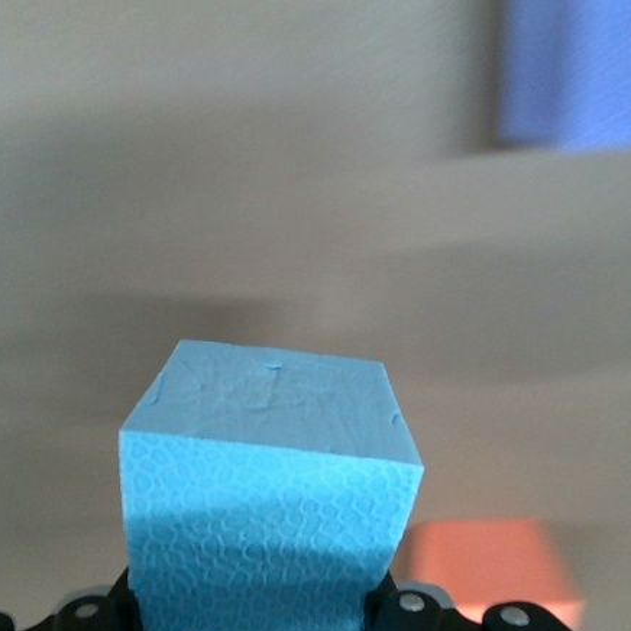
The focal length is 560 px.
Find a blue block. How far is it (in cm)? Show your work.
Pixel: (271, 462)
Edge pixels: (123, 501), (403, 530)
Span in the image = √((403 - 123)² + (530 - 501)²) = 281 px
Actual span ≈ 5.6 cm
Depth = focal length · actual span / span in the image = 560 · 5.6 / 281 = 11.2 cm
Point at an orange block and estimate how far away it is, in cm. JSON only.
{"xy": [489, 563], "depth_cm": 29.9}
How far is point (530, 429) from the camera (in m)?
0.29
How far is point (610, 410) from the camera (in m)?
0.28
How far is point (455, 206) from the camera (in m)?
0.24
